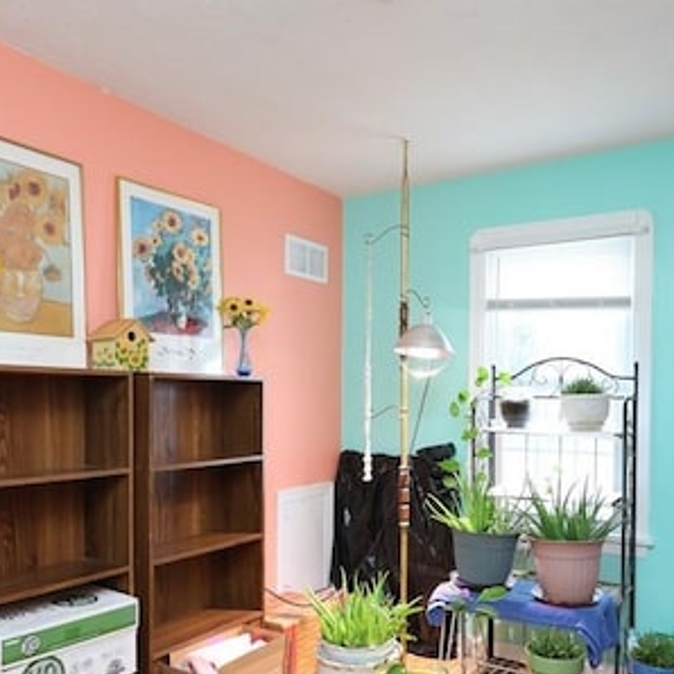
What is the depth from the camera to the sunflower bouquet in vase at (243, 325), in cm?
280.1
